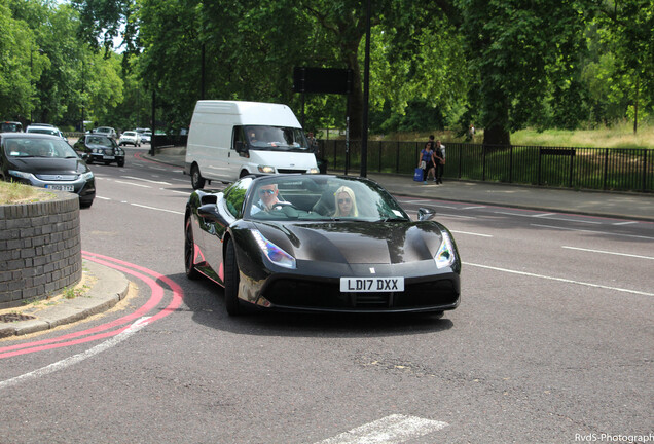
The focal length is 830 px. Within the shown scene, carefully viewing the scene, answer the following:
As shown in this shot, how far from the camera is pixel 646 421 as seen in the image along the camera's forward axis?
177 inches

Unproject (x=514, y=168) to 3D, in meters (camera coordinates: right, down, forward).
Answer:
(7.25, -2.09, 31.97)

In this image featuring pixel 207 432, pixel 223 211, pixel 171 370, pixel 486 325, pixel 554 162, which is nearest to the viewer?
pixel 207 432

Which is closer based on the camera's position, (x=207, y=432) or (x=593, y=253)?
(x=207, y=432)

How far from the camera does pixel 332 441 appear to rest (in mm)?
4141

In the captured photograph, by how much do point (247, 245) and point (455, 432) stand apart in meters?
3.21

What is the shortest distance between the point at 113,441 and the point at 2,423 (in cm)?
70

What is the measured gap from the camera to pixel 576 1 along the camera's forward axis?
27.4 meters

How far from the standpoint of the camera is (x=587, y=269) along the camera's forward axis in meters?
10.7

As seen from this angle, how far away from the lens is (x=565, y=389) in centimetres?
513

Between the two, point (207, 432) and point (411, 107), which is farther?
point (411, 107)

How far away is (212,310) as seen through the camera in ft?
25.0

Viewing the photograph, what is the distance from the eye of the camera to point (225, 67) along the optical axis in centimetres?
4941

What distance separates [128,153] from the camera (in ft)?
225

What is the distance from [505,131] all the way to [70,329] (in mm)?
26306

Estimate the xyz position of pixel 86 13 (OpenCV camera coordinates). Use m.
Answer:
(-16.75, -14.53, 57.72)

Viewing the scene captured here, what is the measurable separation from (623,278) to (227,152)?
16.4m

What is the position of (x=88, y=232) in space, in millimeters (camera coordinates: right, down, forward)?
(-3916, 178, 13609)

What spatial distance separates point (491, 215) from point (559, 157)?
1081 centimetres

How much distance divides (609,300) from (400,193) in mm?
19426

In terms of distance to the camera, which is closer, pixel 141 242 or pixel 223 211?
pixel 223 211

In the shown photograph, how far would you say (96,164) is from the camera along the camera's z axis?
42.7 meters

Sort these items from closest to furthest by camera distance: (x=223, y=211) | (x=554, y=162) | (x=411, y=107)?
(x=223, y=211) → (x=554, y=162) → (x=411, y=107)
